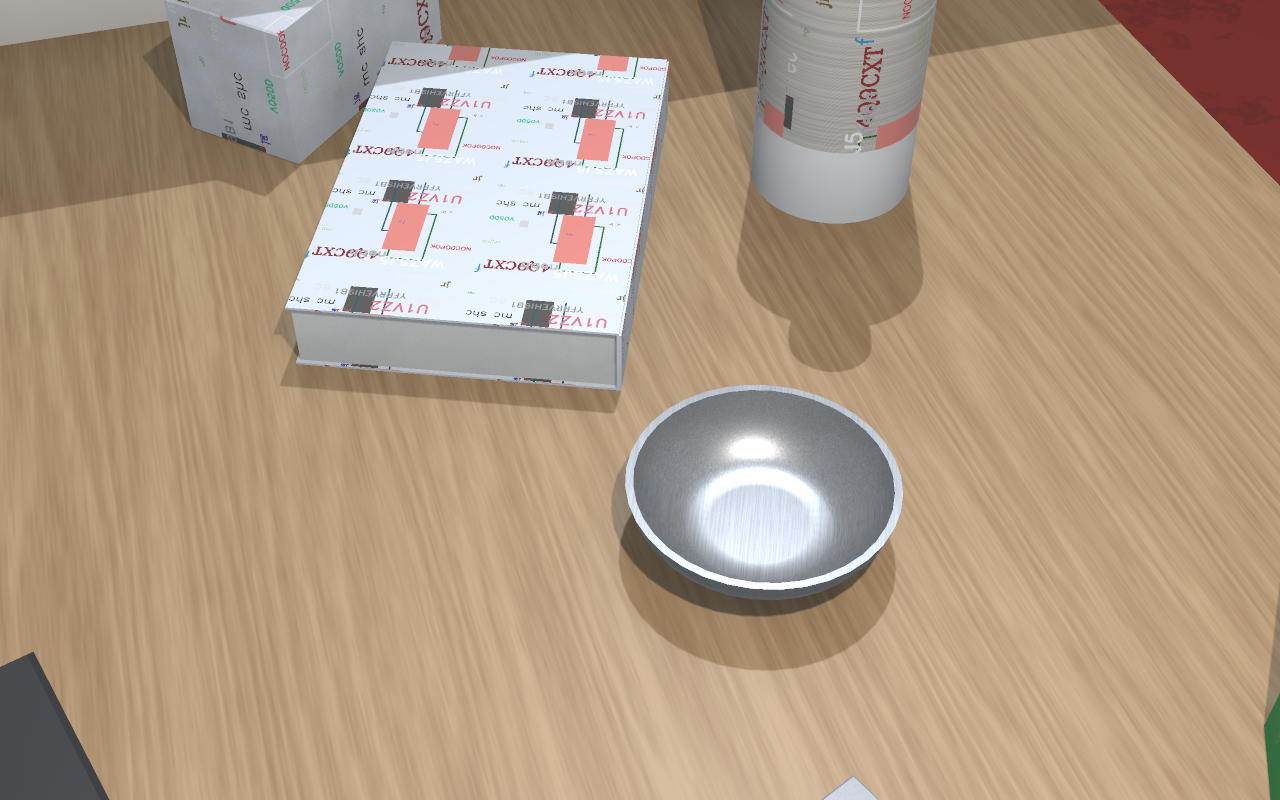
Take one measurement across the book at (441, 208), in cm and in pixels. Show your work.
Actual size ≈ 14.1 cm
Opposite edges: (329, 199), (648, 225)
Apparent size = √((648 − 329)² + (225 − 199)²) = 320 px
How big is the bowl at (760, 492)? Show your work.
Actual size ≈ 10.2 cm
Opposite edges: (626, 492), (902, 492)
Apparent size = 902 − 626 = 276 px
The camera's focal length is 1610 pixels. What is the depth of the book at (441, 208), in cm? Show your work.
Depth = focal length × actual size ÷ apparent size = 1610 × 14.1 ÷ 320 = 70.9 cm
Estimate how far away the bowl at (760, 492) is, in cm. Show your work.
Depth = focal length × actual size ÷ apparent size = 1610 × 10.2 ÷ 276 = 59.5 cm
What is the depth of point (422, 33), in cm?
84.3
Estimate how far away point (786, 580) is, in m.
0.594
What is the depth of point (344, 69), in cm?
78.9
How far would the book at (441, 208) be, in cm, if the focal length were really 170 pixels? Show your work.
Depth = focal length × actual size ÷ apparent size = 170 × 14.1 ÷ 320 = 7.5 cm
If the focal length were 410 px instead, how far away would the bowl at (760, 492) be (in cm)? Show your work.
Depth = focal length × actual size ÷ apparent size = 410 × 10.2 ÷ 276 = 15.2 cm
